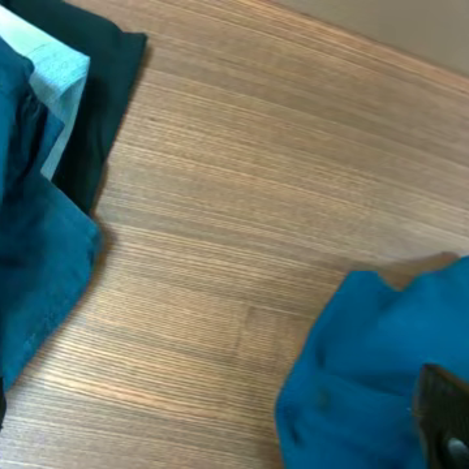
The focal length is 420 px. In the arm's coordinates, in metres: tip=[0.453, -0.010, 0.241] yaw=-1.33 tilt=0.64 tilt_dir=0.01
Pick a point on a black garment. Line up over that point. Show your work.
Black garment: pixel (78, 28)
Going straight down, the gripper lands at: (157, 328)
Offset right in the picture ≈ -0.073 m
Offset up in the picture ≈ 0.247 m
Picture right, in the arm's axes = (cos(yaw), sin(yaw)) = (cos(-1.33), sin(-1.33)) = (0.238, -0.971)
Picture up, in the arm's axes = (-sin(yaw), cos(yaw)) = (0.971, 0.238)
Move = offset right * picture right + offset up * picture up = -0.073 * (0.238, -0.971) + 0.247 * (0.971, 0.238) = (0.222, 0.130) m
Target = tip + move = (0.453, -0.010) + (0.222, 0.130) = (0.675, 0.120) m
Length of the move = sqrt(0.222^2 + 0.130^2) = 0.257 m
Lined up before the move (within 0.02 m)? 0.257 >= 0.02, so no
